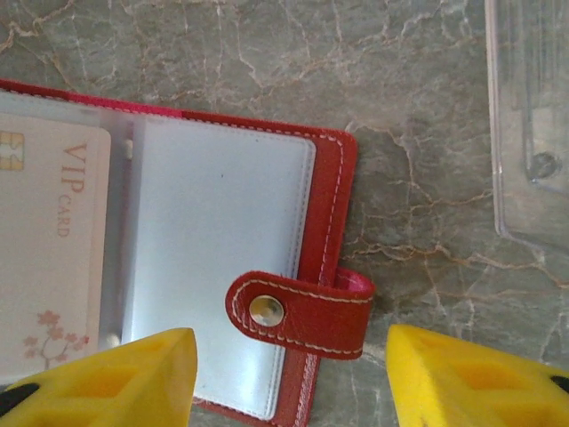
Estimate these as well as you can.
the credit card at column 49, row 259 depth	113 millimetres
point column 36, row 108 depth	104 millimetres
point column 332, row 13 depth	101 millimetres
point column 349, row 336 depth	96 millimetres
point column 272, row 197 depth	110 millimetres
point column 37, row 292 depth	113 millimetres
